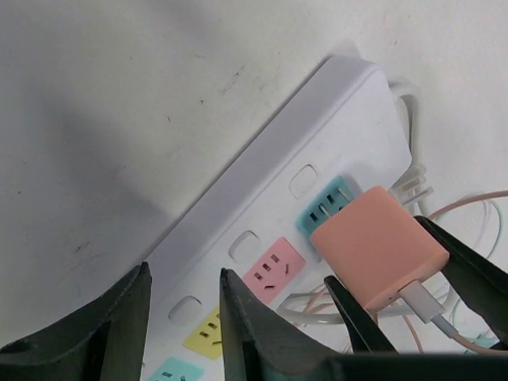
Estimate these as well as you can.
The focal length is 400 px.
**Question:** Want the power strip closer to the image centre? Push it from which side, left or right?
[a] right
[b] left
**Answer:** a

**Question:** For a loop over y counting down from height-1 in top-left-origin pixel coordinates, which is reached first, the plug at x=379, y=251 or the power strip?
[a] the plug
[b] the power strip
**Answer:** a

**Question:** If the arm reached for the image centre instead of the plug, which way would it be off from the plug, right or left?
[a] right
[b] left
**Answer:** b

